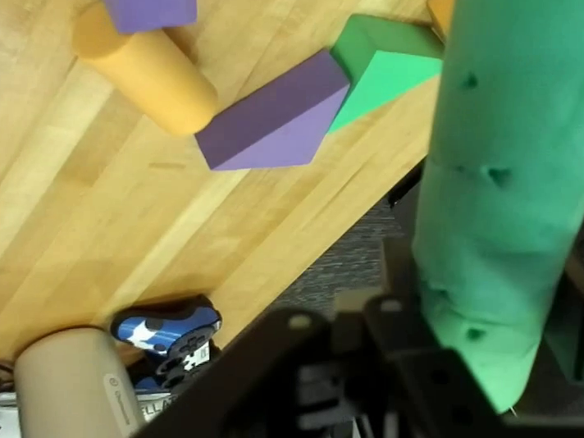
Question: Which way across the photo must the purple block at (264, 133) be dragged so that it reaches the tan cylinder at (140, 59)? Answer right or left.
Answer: left

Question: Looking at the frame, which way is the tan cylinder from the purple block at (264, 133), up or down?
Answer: up

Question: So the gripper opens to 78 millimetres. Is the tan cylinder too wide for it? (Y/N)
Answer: N

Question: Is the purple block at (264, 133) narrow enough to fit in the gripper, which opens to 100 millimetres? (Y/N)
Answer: Y

